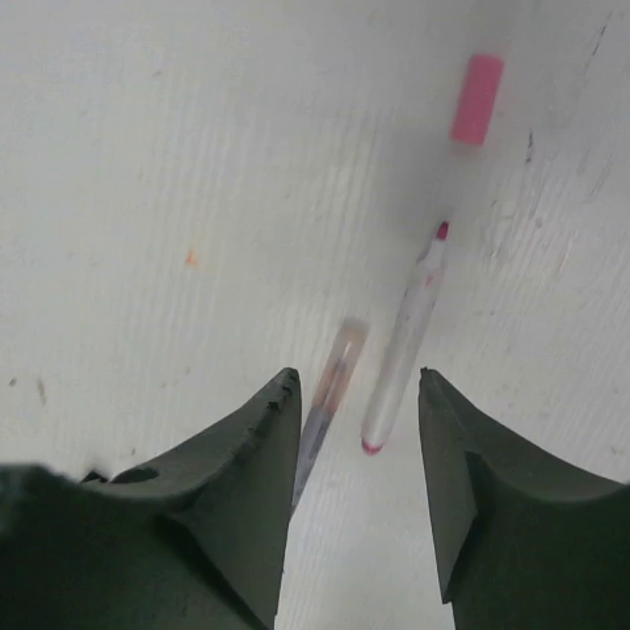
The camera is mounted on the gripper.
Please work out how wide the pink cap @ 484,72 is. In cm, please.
1.3 cm.
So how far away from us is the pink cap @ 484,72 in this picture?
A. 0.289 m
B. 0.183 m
B.
